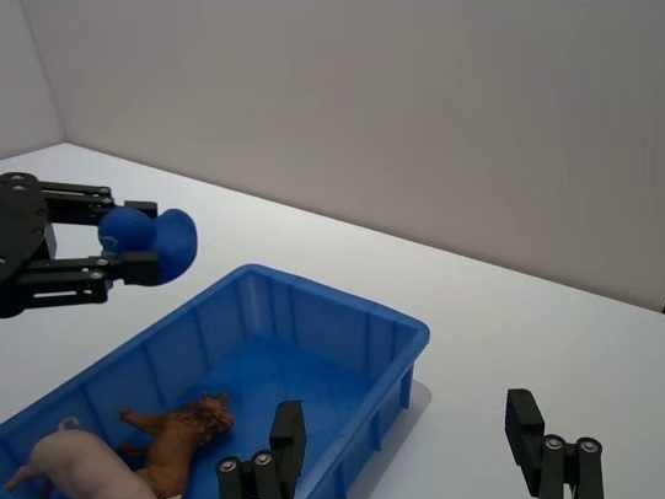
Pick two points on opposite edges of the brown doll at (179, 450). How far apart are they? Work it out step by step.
Real size ≈ 5.2 cm
Opposite edges: (171, 410), (186, 486)
Size in the image = √((186 - 171)² + (486 - 410)²) = 77 px
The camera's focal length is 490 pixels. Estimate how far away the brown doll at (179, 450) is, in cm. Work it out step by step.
Depth = focal length · real size / size in the image = 490 · 5.2 / 77 = 33.1 cm
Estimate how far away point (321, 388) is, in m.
0.394
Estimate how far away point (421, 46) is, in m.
0.488
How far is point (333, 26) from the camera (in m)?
0.519
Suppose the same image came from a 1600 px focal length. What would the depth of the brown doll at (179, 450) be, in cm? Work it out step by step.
Depth = focal length · real size / size in the image = 1600 · 5.2 / 77 = 108.1 cm
